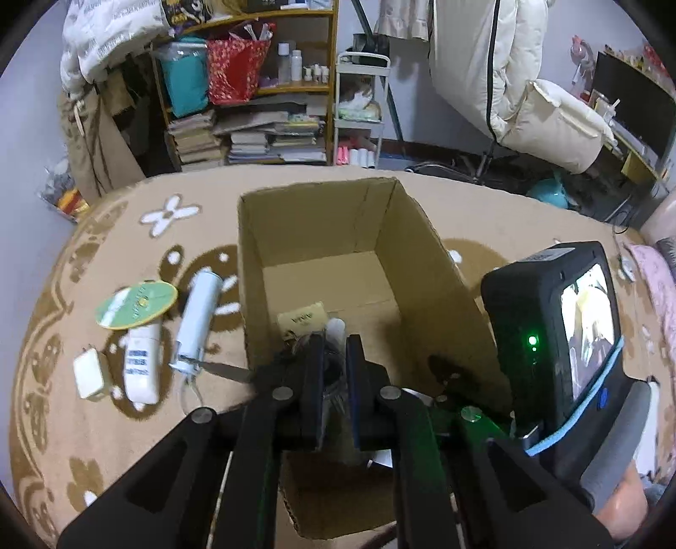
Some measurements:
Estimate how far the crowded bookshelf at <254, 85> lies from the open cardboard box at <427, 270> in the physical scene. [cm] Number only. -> 90.4
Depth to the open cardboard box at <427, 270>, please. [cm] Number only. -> 21.0
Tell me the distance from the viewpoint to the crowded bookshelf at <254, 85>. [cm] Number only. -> 70.4
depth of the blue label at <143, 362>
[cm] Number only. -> 20.4
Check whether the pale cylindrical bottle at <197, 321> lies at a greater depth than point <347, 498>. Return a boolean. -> true
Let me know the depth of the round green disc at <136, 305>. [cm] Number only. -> 22.6
